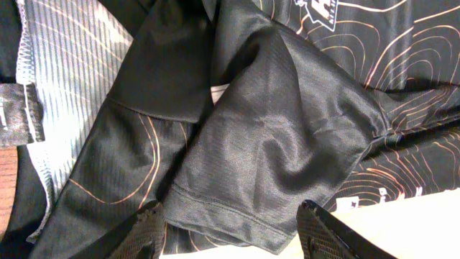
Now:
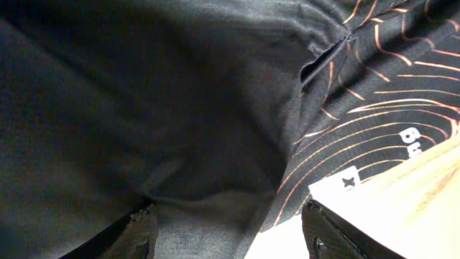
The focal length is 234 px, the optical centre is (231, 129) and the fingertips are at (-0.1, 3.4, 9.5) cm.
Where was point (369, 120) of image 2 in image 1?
[370, 176]
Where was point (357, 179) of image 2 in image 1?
[357, 204]
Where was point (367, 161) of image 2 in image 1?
[363, 196]
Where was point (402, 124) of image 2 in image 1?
[381, 184]
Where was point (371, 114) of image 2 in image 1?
[372, 173]
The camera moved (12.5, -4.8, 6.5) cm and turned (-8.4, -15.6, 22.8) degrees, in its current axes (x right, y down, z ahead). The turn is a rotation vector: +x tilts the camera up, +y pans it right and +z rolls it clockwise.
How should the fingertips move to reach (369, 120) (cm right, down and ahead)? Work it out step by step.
Match in image 1: (370, 176)
Lens distortion: small
Corrected for the turn = (370, 176) rotated by (8.4, 15.6, -22.8) degrees = (477, 63)
Disparity in x = 477 − 369 = 108 px
Pixels from centre = 477 − 231 = 246 px
Depth = (focal length × move right − pixels from centre × move ahead) / disparity = (234 × 12.5 − 246 × 6.5) / 108 = (2925 − 1599) / 108 = 1326 / 108 = 12.3 cm
Right of the camera = (x − centre x) × depth / focal length = (369 − 231) × 12.3 / 234 = 7.3 cm
Down from the camera = (y − centre y) × depth / focal length = (120 − 129) × 12.3 / 234 = -0.5 cm
From the fingertips = (right, down, depth) − fingertips = (7.3, -0.5, 12.3) − (-0.1, 3.4, 9.5) = (7.4, -3.9, 2.8) cm
Between the fingers? no
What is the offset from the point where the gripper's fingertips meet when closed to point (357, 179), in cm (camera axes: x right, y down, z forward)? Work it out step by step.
Match in image 1: (357, 204)
Lens distortion: small
Corrected for the turn = (357, 204) rotated by (8.4, 15.6, -22.8) degrees = (469, 102)
Disparity in x = 469 − 357 = 112 px
Pixels from centre = 469 − 231 = 238 px
Depth = (focal length × move right − pixels from centre × move ahead) / disparity = (234 × 12.5 − 238 × 6.5) / 112 = (2925 − 1547) / 112 = 1378 / 112 = 12.3 cm
Right of the camera = (x − centre x) × depth / focal length = (357 − 231) × 12.3 / 234 = 6.6 cm
Down from the camera = (y − centre y) × depth / focal length = (179 − 129) × 12.3 / 234 = 2.6 cm
From the fingertips = (right, down, depth) − fingertips = (6.6, 2.6, 12.3) − (-0.1, 3.4, 9.5) = (6.7, -0.8, 2.8) cm
Between the fingers? no
